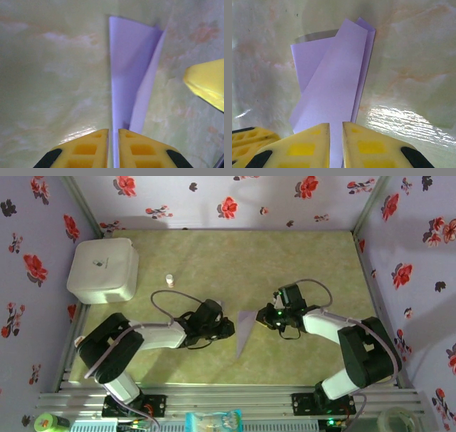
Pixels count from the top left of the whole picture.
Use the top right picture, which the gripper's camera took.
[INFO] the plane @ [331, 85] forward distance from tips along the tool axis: 5cm
